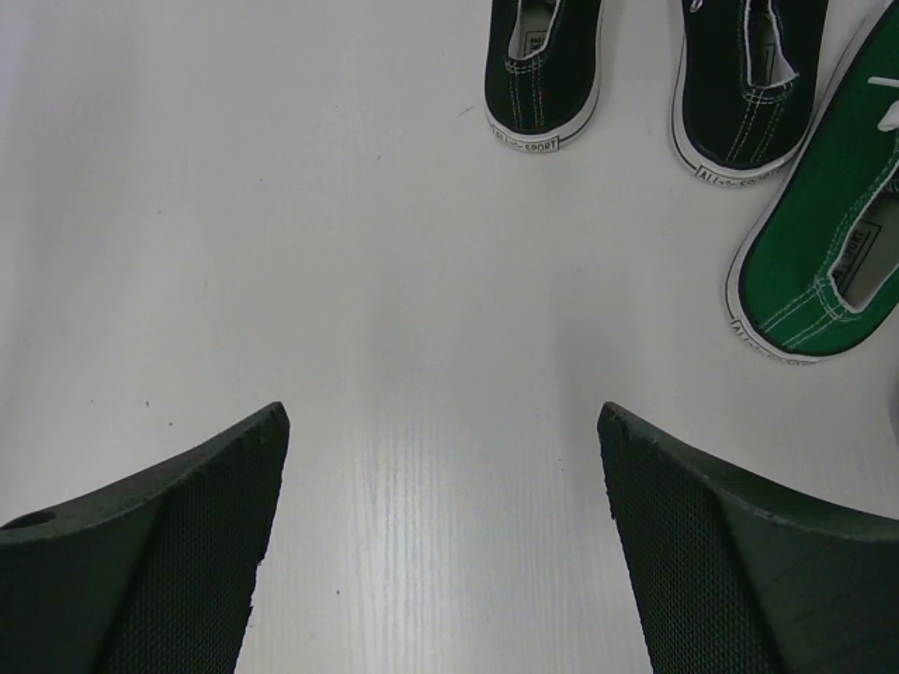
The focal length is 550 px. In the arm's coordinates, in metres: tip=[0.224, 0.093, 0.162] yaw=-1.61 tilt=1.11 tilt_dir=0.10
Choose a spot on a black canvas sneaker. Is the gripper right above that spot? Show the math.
Black canvas sneaker: pixel (541, 87)
Where the gripper would land: (520, 439)
Error right in the image ≈ 0.025 m
Error up in the image ≈ 0.167 m
Image right, in the arm's axes = (cos(yaw), sin(yaw)) = (cos(-1.61), sin(-1.61)) = (-0.039, -0.999)
Image up, in the arm's axes = (-sin(yaw), cos(yaw)) = (0.999, -0.039)
Move = error right * image right + error up * image up = 0.025 * (-0.039, -0.999) + 0.167 * (0.999, -0.039) = (0.166, -0.031) m
Goal = tip + move = (0.224, 0.093) + (0.166, -0.031) = (0.390, 0.062) m
Distance to move = sqrt(0.166^2 + (-0.031)^2) = 0.169 m
Lined up (within 0.02 m)? 0.169 >= 0.02, so no
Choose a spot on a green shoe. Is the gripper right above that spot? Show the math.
Green shoe: pixel (812, 281)
Where the gripper would land: (520, 439)
Error right in the image ≈ 0.124 m
Error up in the image ≈ 0.053 m
Image right, in the arm's axes = (cos(yaw), sin(yaw)) = (cos(-1.61), sin(-1.61)) = (-0.039, -0.999)
Image up, in the arm's axes = (-sin(yaw), cos(yaw)) = (0.999, -0.039)
Move = error right * image right + error up * image up = 0.124 * (-0.039, -0.999) + 0.053 * (0.999, -0.039) = (0.048, -0.126) m
Goal = tip + move = (0.224, 0.093) + (0.048, -0.126) = (0.272, -0.033) m
Distance to move = sqrt(0.048^2 + (-0.126)^2) = 0.135 m
Lined up (within 0.02 m)? 0.135 >= 0.02, so no
